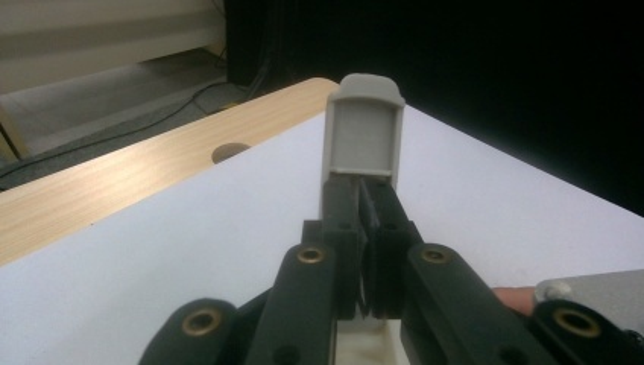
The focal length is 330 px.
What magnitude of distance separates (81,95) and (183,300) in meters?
1.69

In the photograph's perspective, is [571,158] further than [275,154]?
Yes

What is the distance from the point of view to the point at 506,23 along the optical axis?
657 mm

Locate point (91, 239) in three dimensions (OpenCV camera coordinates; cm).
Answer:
(-17.2, 4.3, 24.5)

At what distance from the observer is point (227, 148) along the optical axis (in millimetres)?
378

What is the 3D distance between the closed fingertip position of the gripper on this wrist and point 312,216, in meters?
0.18

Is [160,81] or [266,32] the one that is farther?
[160,81]

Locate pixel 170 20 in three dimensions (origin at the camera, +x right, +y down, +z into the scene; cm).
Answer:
(-61.4, -66.1, 133.8)

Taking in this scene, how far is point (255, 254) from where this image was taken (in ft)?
0.84

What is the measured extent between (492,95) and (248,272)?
705 mm

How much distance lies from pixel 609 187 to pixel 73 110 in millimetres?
1851

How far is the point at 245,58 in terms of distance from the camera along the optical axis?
140.9cm

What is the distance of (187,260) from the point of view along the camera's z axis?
0.801ft

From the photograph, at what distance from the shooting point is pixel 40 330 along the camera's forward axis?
0.641 ft

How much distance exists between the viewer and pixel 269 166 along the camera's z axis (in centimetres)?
33.7

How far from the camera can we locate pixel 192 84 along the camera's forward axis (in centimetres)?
170.7

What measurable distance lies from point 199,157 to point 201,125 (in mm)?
62

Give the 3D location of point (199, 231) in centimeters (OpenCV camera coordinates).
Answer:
(-9.7, 4.0, 26.5)

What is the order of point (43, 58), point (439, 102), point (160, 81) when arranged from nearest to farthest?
point (439, 102) → point (43, 58) → point (160, 81)

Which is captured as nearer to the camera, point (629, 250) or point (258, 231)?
point (258, 231)

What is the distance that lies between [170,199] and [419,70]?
73.1 cm

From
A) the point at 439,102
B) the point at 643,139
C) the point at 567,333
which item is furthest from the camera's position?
the point at 439,102

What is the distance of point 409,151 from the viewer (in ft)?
1.29

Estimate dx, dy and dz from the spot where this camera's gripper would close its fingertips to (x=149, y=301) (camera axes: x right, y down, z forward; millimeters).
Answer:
(-124, 73, 105)

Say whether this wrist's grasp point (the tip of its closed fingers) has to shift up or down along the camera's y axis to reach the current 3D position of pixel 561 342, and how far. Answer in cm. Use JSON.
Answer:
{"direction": "down", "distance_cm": 1.9}

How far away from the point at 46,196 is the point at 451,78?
0.79 metres

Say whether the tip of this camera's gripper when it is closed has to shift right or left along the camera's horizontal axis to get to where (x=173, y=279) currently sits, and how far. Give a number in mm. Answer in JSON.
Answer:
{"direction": "left", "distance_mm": 115}
